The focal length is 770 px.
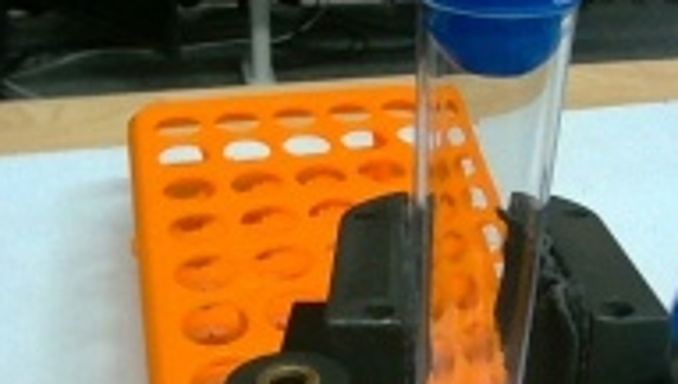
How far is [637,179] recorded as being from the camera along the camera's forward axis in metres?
0.37

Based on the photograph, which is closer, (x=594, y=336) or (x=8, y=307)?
(x=594, y=336)

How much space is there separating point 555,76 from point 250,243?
185 mm

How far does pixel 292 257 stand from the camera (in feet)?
0.78

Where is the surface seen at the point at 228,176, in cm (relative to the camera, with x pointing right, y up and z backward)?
(-3.8, 0.5, -27.4)

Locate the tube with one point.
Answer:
(495,165)

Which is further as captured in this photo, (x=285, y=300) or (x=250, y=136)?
(x=250, y=136)

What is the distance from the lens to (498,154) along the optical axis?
67 millimetres

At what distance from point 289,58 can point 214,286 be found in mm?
1776

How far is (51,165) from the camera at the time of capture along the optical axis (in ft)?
1.19

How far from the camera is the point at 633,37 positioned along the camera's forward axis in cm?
220.4

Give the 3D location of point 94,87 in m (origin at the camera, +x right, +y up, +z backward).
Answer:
(-0.552, 0.235, -1.807)

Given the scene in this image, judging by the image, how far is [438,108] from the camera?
0.219 ft

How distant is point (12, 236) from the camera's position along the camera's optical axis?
317mm

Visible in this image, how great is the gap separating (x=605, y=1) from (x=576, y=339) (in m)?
2.57

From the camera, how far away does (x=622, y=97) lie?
1.617 ft

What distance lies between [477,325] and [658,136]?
1.227ft

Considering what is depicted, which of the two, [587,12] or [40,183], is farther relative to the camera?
[587,12]
